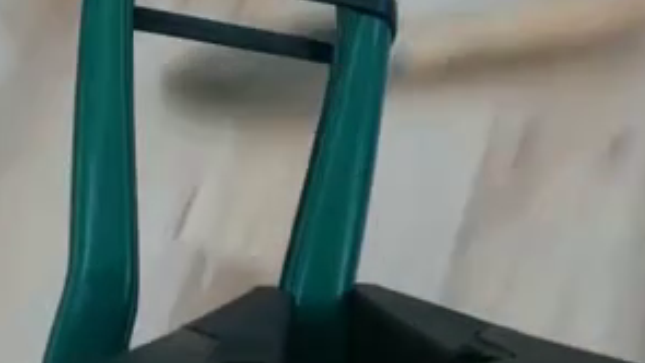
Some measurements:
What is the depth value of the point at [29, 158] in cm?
23.7

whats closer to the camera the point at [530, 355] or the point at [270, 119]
point at [530, 355]

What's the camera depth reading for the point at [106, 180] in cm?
9.6

